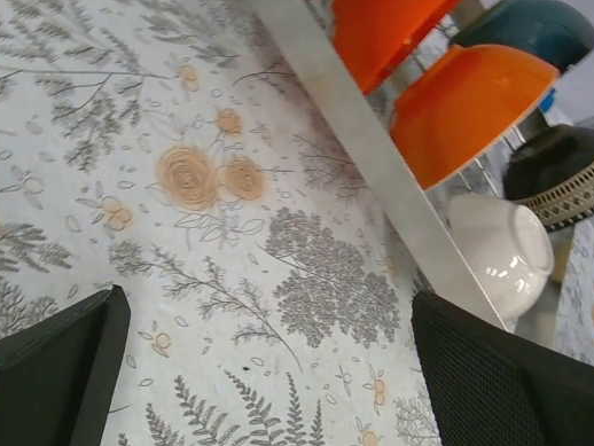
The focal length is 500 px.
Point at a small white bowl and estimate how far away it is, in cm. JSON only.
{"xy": [498, 231], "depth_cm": 33.7}
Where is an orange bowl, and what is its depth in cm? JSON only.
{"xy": [487, 81], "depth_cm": 28.9}
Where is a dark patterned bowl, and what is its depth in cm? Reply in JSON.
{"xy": [576, 167], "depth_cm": 38.9}
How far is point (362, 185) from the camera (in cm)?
38.8
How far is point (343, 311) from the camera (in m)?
0.331
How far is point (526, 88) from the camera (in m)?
0.282
